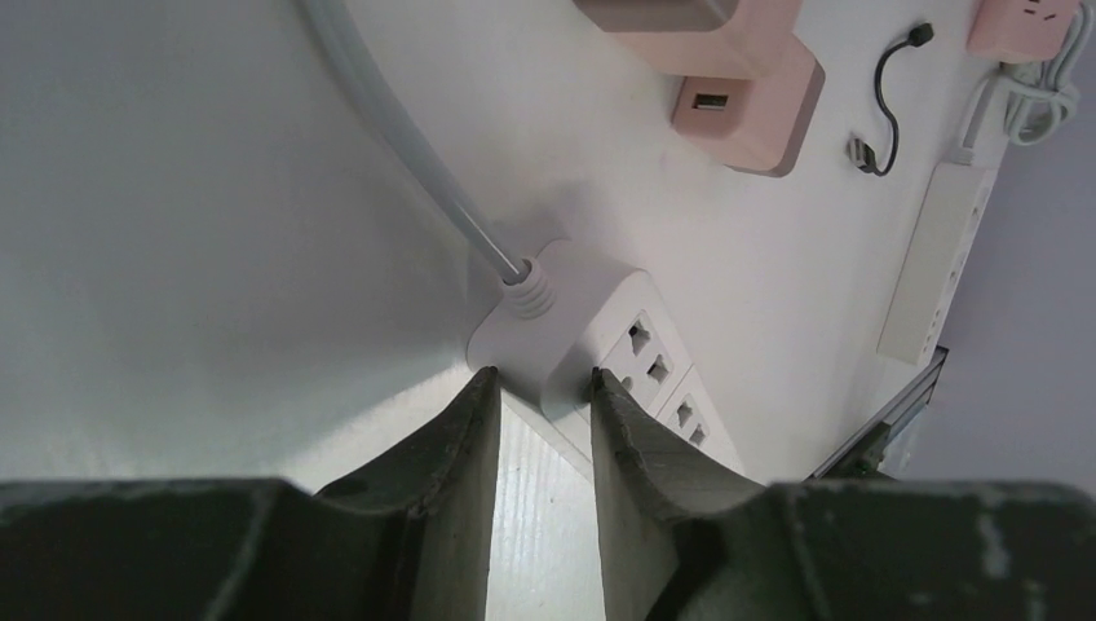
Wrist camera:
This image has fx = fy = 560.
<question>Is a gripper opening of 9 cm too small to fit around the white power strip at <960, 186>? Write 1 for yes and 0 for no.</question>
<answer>0</answer>
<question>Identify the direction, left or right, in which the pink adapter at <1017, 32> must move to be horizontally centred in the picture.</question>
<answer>left</answer>
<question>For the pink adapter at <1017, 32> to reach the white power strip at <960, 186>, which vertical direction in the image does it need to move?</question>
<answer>down</answer>
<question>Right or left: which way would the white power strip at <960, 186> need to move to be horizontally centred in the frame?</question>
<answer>left</answer>
